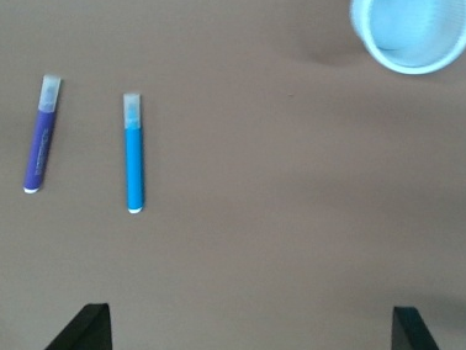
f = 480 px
Were the purple marker located at (46, 117) exchanged with an item placed at the very middle of the picture, in which direction, right or left, would the item be carried?
[a] right [b] left
=> [b] left
If the blue marker located at (133, 142) were pushed sideways until it fit snugly against the purple marker located at (46, 117), which way would it travel in the photo, left or right?
[a] right [b] left
=> [b] left
